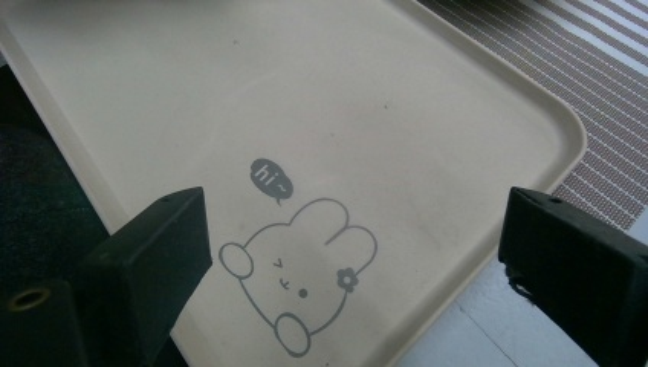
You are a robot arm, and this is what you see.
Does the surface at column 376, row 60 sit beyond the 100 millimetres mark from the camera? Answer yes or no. yes
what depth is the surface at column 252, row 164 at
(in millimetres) The depth is 202 millimetres.
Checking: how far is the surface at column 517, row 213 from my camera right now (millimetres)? 90 millimetres.
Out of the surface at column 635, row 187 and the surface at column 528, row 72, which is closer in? The surface at column 635, row 187, by the look of it.
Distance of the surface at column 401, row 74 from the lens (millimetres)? Its depth is about 241 millimetres.
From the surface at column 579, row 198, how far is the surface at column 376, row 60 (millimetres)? Best guess: 162 millimetres.
